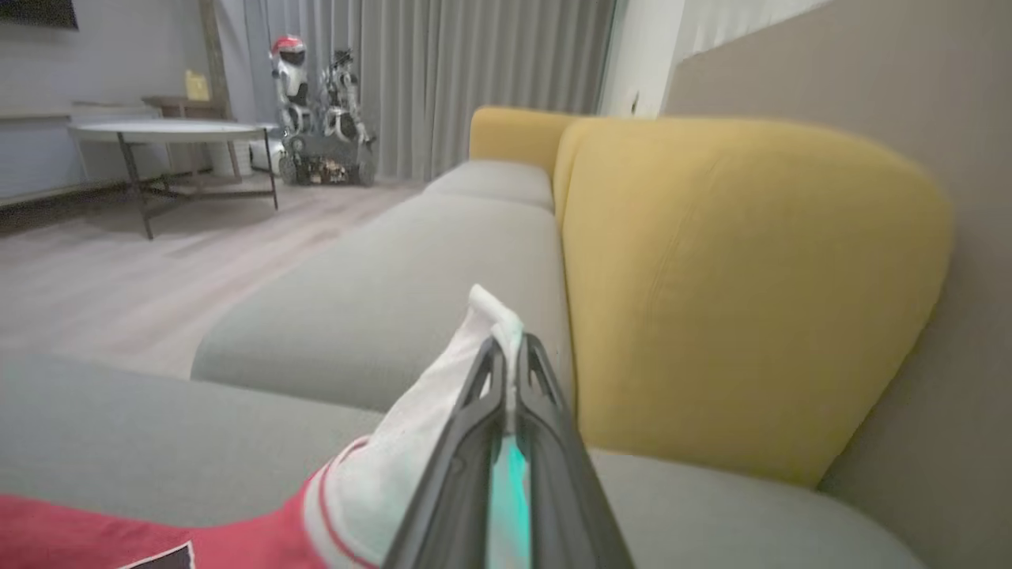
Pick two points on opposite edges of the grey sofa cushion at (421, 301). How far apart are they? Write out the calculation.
Real size ≈ 58.6 cm
Endpoints: (229, 312), (564, 294)
Size in pixels = √((564 − 229)² + (312 − 294)²) = 335 px
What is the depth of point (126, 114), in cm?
204.1
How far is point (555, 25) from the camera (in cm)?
302.2
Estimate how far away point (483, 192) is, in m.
1.584
